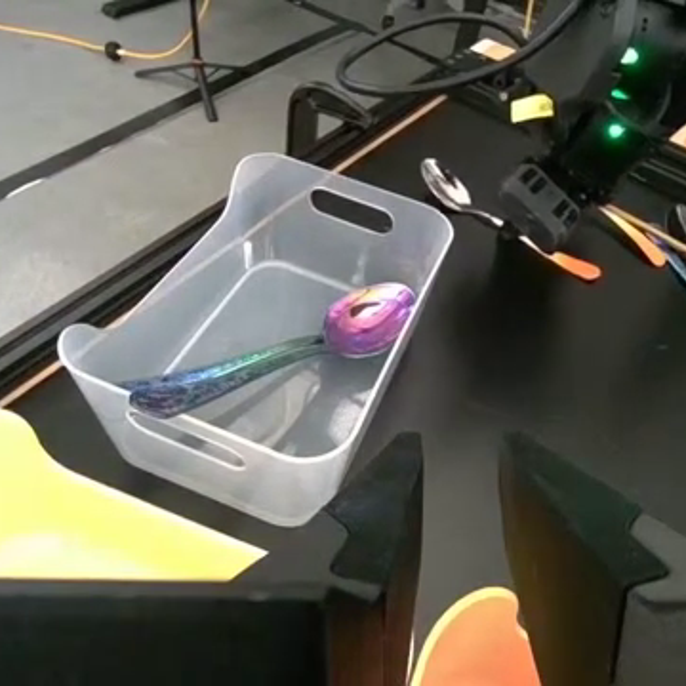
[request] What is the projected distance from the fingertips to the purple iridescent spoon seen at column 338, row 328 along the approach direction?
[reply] 0.257 m
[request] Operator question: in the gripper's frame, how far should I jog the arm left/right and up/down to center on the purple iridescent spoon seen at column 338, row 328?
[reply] Left by 0.048 m / down by 0.060 m
